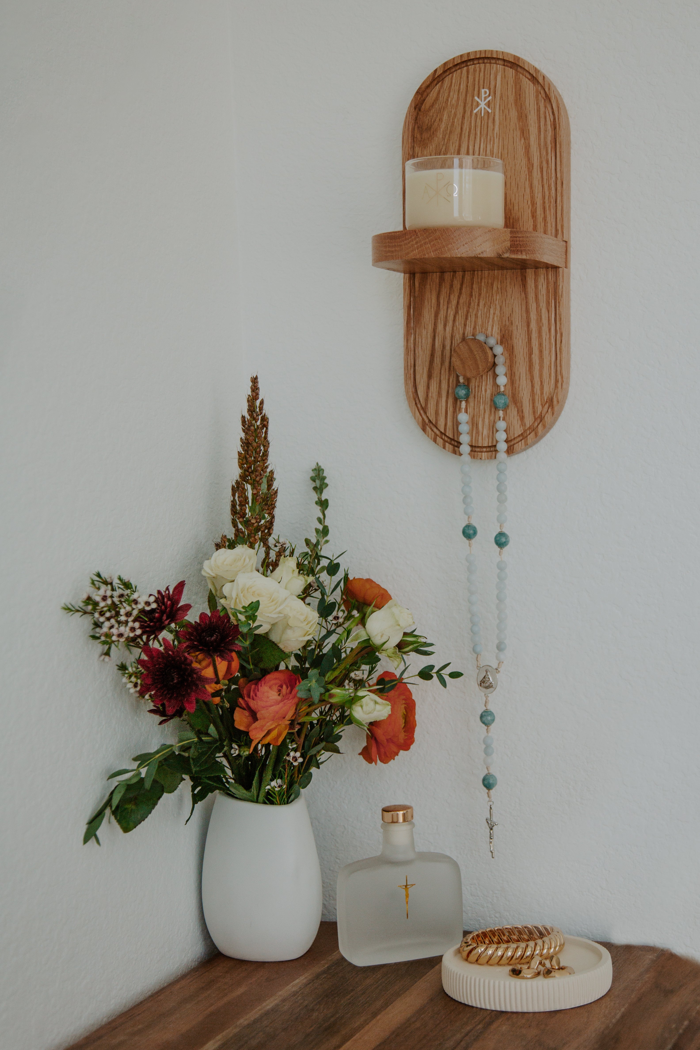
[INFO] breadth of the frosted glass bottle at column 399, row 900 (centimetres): 10
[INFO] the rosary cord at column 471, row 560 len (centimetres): 41
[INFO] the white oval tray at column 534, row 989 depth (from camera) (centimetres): 97
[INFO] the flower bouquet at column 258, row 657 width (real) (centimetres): 27
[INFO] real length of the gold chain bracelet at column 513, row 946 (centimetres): 8
